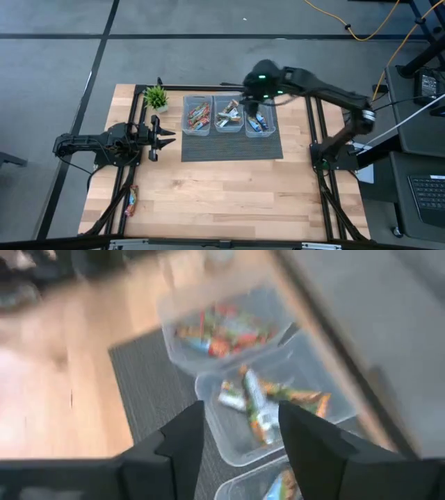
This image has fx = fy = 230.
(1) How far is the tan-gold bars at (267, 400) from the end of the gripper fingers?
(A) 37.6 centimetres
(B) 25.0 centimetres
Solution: B
